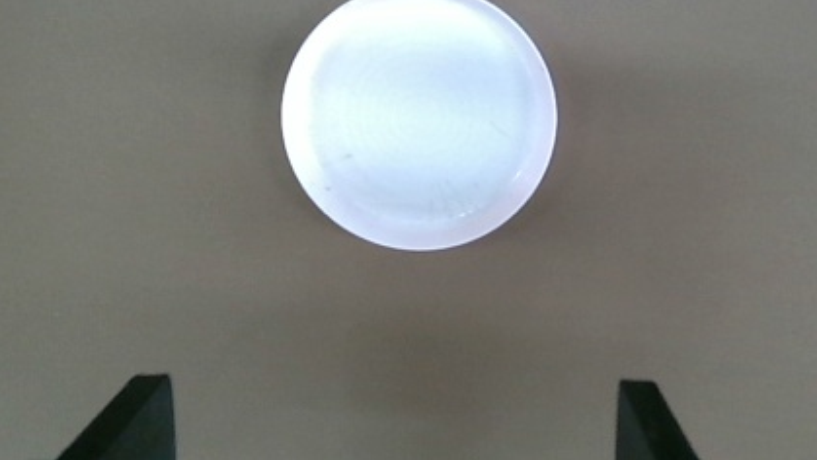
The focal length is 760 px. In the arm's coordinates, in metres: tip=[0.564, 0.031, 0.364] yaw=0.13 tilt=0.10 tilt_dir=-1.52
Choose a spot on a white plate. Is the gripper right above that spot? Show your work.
White plate: pixel (420, 102)
Spot straight below the gripper: (435, 99)
Error right in the picture ≈ -0.011 m
Error up in the picture ≈ -0.003 m
Picture right, in the arm's axes = (cos(yaw), sin(yaw)) = (cos(0.13), sin(0.13)) = (0.992, 0.130)
Picture up, in the arm's axes = (-sin(yaw), cos(yaw)) = (-0.130, 0.992)
Move = error right · picture right + error up · picture up = -0.011 · (0.992, 0.130) + (-0.003) · (-0.130, 0.992) = (-0.011, -0.004) m
Target = tip + move = (0.564, 0.031) + (-0.011, -0.004) = (0.553, 0.027) m
Distance to move = √((-0.011)² + (-0.004)²) = 0.012 m
Lined up (within 0.02 m)? 0.012 < 0.02, so yes
